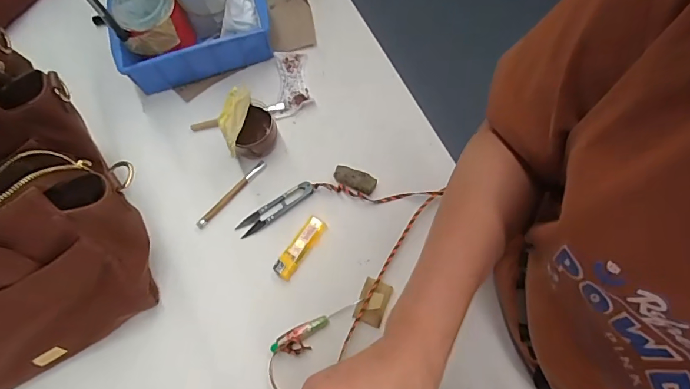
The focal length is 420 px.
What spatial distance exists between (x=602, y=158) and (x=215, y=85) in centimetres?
48.6

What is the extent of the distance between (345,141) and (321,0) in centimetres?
23.0

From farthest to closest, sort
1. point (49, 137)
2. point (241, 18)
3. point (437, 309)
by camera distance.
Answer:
point (241, 18), point (49, 137), point (437, 309)

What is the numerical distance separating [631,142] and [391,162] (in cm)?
32.3

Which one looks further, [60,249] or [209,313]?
[209,313]

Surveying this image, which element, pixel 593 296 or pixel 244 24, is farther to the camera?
pixel 244 24

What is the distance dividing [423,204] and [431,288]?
8.20 inches

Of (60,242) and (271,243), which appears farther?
(271,243)

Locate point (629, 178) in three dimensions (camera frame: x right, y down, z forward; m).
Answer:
(0.140, -0.008, 0.206)

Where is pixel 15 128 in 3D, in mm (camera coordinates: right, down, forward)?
(-302, -60, 384)

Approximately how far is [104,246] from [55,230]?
1.86 inches

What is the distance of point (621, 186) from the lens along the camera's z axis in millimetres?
210

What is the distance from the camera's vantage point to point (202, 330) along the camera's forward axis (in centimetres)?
50.1

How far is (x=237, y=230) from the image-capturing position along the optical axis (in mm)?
505

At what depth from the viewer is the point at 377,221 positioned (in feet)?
1.64

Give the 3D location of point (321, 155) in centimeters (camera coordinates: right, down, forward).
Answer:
(-3.0, -4.9, 52.5)

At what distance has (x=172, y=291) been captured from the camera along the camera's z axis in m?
0.50

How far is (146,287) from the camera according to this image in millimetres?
452

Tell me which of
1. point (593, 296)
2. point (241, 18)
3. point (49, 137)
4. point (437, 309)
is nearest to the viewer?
point (593, 296)

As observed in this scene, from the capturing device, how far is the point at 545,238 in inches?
10.87

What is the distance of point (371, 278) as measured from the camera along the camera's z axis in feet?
1.56

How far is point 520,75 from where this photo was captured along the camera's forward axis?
315mm

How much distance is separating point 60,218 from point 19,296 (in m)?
0.09
